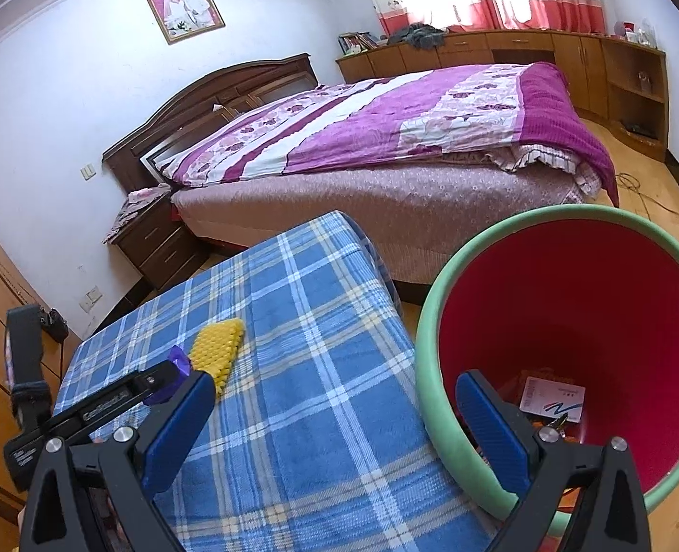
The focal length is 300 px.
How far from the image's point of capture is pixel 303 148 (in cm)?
88.8

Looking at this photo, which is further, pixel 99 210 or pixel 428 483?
pixel 99 210

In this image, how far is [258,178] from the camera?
101.3 cm

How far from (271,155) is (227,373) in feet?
3.18

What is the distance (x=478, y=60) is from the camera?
6.253 ft

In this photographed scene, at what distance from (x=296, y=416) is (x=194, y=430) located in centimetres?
11.0

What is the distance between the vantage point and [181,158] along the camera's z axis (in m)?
1.57

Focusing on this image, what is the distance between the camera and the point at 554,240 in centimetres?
20.9

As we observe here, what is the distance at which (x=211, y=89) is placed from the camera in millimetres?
1767

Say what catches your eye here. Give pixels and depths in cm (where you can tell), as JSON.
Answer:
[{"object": "framed portrait", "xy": [184, 7]}, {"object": "large bed", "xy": [381, 205], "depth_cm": 66.2}, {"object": "yellow foam sheet", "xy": [218, 348], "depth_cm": 24.5}, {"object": "white card", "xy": [553, 399], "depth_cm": 26.8}, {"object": "purple floral quilt", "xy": [381, 133], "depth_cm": 68.3}, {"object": "bin", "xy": [434, 339], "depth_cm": 16.2}]

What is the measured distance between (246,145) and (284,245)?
141.0 cm

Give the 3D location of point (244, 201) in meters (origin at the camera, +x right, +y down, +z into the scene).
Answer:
(-0.347, -0.274, 1.017)

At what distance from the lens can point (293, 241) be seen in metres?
0.37

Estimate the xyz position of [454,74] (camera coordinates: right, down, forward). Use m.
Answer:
(0.636, -1.116, 1.254)

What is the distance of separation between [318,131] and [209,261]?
108.0 cm

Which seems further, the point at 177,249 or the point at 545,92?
the point at 177,249

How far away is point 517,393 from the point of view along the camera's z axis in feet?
0.99

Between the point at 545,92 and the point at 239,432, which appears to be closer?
the point at 239,432
